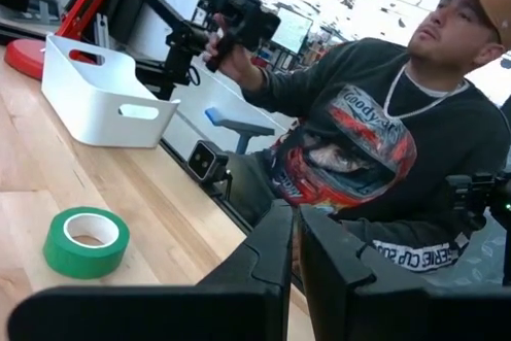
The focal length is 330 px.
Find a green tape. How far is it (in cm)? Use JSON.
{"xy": [83, 262], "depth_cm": 25.3}
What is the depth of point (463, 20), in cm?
49.4
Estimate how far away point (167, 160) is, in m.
0.465
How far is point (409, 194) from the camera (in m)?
0.528
